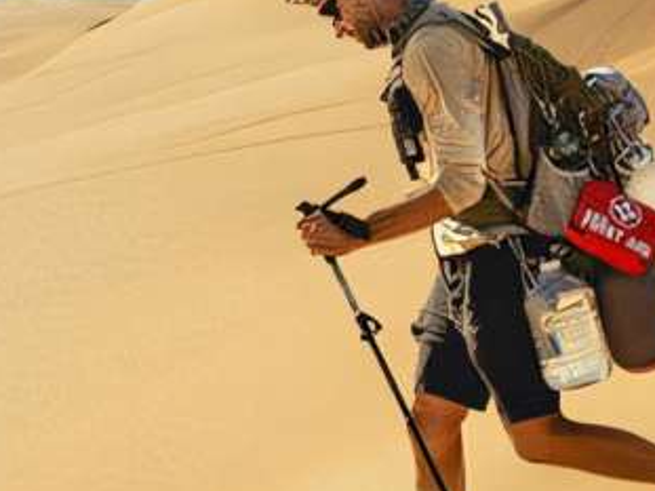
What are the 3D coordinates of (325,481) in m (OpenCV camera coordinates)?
(-0.01, 0.96, 7.05)

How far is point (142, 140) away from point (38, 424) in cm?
644

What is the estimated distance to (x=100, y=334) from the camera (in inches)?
365

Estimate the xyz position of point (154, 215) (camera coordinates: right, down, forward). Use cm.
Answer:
(-111, -19, 1111)

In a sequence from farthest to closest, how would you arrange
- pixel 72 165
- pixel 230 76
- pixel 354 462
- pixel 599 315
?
pixel 230 76 > pixel 72 165 > pixel 354 462 > pixel 599 315

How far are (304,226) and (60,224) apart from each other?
23.7 feet

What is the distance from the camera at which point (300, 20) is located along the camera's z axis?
2674 cm

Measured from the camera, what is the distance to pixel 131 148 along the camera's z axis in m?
14.0

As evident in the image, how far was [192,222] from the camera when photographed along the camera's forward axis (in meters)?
10.9

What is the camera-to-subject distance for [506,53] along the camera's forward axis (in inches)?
160

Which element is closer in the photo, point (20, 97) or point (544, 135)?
point (544, 135)

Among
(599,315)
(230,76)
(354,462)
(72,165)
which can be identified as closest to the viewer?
(599,315)

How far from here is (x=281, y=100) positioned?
15.4 metres

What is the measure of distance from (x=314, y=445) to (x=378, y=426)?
301 mm

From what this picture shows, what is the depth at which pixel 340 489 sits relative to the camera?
674 cm

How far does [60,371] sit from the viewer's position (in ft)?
28.8

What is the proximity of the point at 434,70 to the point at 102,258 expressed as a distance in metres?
6.74

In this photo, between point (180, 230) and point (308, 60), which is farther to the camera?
point (308, 60)

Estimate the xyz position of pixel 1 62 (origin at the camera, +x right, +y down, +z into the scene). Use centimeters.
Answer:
(-752, -424, 4004)

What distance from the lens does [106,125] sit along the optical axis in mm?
16974

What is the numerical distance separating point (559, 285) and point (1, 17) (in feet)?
229

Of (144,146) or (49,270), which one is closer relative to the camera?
(49,270)

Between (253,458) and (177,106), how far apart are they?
33.2 feet
